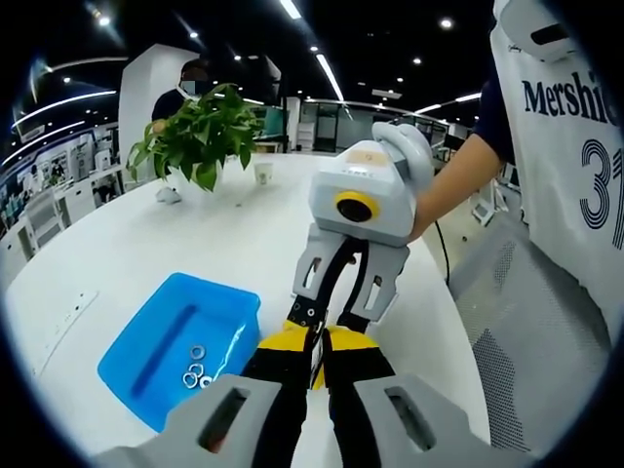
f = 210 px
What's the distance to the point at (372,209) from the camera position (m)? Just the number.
0.121
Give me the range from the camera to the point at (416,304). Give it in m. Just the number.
0.259
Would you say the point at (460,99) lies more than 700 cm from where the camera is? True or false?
false
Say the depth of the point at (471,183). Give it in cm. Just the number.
19.4
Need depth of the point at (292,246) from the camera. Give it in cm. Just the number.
38.0
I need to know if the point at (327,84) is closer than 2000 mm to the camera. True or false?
false
